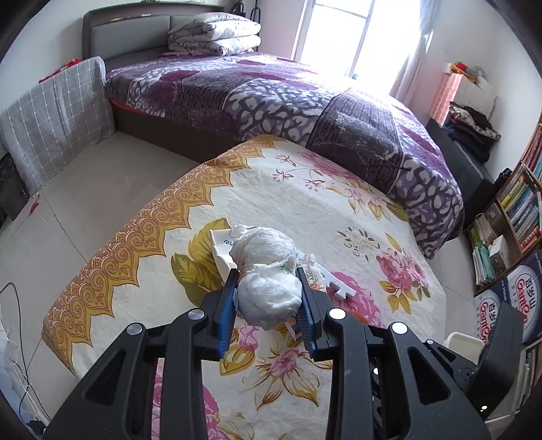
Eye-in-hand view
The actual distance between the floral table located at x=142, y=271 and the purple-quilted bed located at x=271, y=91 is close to 61.3 cm.
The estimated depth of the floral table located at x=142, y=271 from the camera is 25.8 cm.
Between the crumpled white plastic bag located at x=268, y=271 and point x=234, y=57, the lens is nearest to the crumpled white plastic bag located at x=268, y=271.
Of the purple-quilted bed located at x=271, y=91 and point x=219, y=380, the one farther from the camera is the purple-quilted bed located at x=271, y=91.
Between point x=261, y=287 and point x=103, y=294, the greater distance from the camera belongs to point x=103, y=294.
